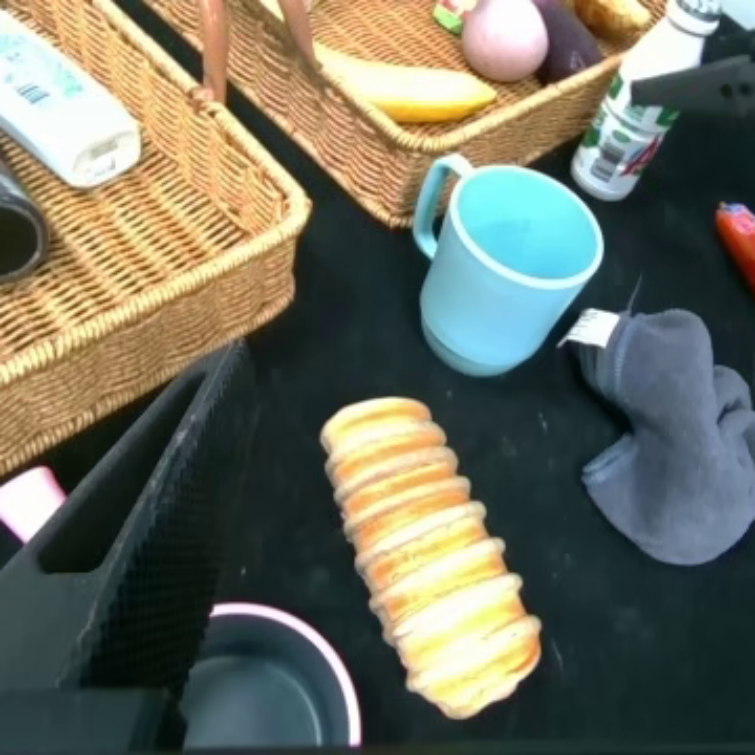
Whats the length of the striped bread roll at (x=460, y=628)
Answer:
Roughly 0.14 metres.
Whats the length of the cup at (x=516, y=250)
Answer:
Roughly 0.11 metres.
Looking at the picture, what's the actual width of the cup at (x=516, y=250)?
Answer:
Around 0.08 metres across.
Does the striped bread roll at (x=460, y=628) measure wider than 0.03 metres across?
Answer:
Yes.
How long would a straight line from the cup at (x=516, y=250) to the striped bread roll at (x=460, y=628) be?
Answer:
Close to 0.20 metres.
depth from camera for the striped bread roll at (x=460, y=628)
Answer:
It's about 0.28 metres away.
